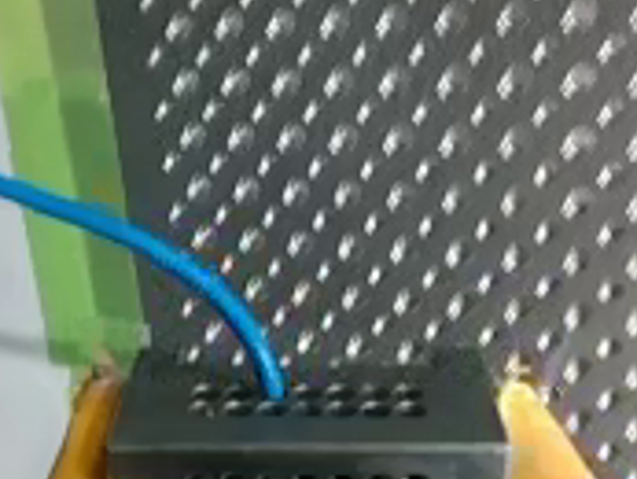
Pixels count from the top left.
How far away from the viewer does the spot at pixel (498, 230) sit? 0.376 metres
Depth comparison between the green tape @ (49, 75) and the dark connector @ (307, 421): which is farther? the green tape
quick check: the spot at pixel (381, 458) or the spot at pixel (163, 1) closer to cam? the spot at pixel (381, 458)
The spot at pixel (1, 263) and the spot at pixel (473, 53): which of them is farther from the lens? the spot at pixel (1, 263)
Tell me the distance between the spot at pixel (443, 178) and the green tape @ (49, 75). 0.159 metres
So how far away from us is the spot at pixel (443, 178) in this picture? 0.378 metres
